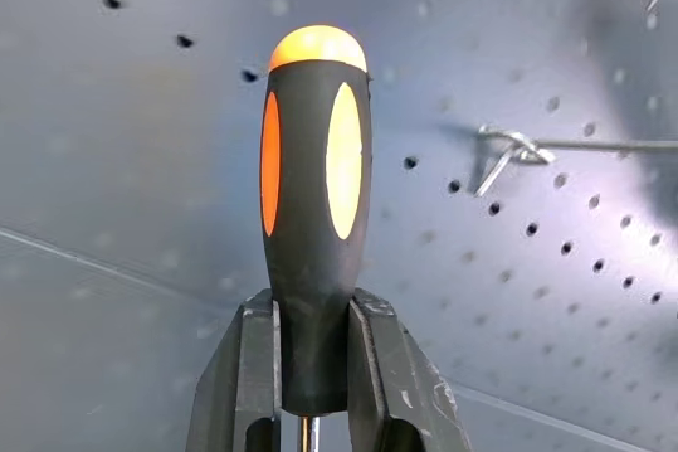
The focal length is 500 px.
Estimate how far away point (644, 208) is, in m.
0.242
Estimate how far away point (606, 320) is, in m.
0.259
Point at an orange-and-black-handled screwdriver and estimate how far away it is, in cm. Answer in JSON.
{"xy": [315, 190], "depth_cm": 10.6}
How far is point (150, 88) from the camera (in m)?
0.166
